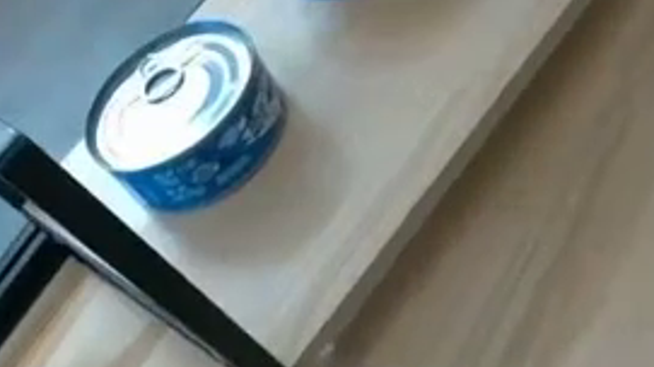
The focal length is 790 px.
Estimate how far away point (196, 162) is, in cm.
32.1
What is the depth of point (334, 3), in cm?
37.7
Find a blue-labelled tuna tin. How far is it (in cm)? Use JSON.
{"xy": [187, 117], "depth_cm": 32.8}
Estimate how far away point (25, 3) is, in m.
2.588
